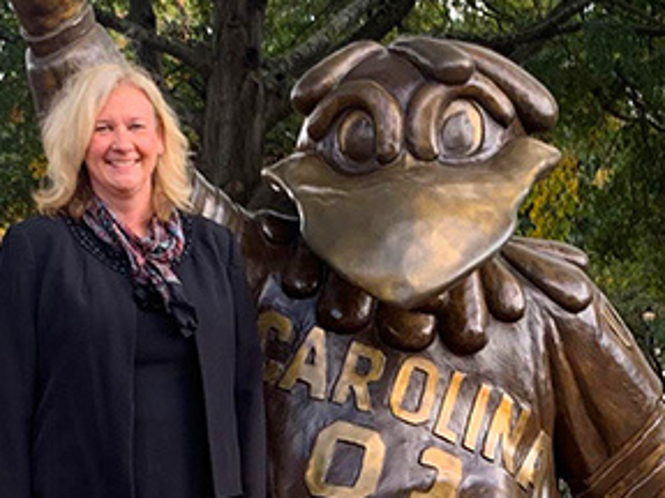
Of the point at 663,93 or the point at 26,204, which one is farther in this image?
the point at 26,204

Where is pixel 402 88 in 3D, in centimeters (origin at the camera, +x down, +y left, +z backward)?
(-25, -11, -215)

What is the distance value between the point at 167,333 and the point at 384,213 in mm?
352

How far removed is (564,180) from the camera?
42.3ft

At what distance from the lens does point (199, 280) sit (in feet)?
6.42

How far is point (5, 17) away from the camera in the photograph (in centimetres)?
1076

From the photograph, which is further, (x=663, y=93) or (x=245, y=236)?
(x=663, y=93)

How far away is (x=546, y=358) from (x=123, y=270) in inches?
29.1

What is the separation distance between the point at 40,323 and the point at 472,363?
2.23 ft

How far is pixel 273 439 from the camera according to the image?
6.93 ft

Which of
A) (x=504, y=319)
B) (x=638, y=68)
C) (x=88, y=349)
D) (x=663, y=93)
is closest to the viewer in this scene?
(x=88, y=349)

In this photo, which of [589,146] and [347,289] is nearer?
[347,289]

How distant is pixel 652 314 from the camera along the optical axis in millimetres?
19767

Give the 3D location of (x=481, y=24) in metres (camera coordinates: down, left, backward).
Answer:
(-2.02, -1.34, -12.17)

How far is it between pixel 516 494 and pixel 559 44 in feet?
25.8

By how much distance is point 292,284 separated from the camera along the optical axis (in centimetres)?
217

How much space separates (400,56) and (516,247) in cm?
38

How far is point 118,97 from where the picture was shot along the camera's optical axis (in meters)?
1.91

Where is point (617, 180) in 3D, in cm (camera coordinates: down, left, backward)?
(-61, -255, -1203)

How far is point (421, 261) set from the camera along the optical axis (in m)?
1.89

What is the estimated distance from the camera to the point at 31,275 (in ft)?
6.18

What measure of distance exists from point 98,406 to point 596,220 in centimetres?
1165

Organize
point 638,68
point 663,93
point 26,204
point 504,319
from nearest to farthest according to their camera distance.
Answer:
point 504,319 → point 638,68 → point 663,93 → point 26,204
